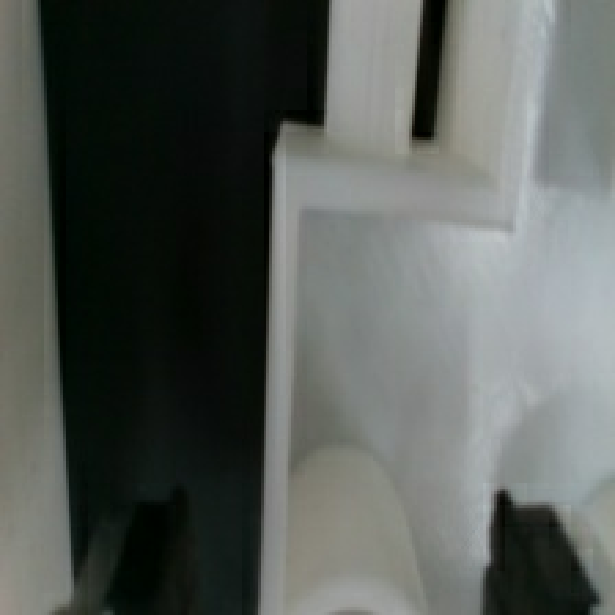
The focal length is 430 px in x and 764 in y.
Need to know if the point at (48, 424) is further from the camera than the point at (339, 577). Yes.
How do the point at (355, 105) and the point at (355, 396) compare, which is closer to the camera? It looks like the point at (355, 105) is nearer.
Camera distance of the point at (113, 75)? Round it. Depth: 3 in.
Report the depth value at the point at (75, 487). Round it. Approximately 4 in.
Does the point at (383, 64) sit beyond the 6 in mark from the camera? No.
